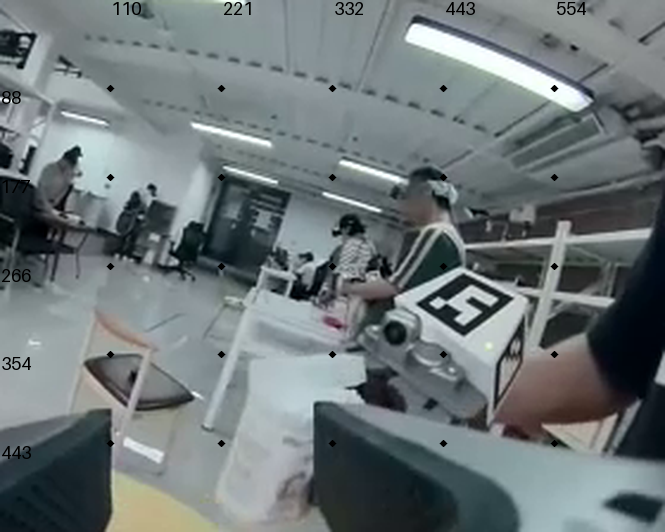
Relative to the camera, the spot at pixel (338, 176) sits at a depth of 17.1 feet.
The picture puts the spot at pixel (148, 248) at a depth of 15.4 feet.
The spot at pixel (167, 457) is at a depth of 4.9 feet.
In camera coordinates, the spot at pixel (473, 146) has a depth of 13.0 feet.
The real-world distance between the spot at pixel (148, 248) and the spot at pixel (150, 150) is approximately 4.7 feet.
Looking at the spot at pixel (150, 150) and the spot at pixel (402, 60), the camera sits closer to the spot at pixel (402, 60).
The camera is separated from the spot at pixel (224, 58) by 10.7 feet.
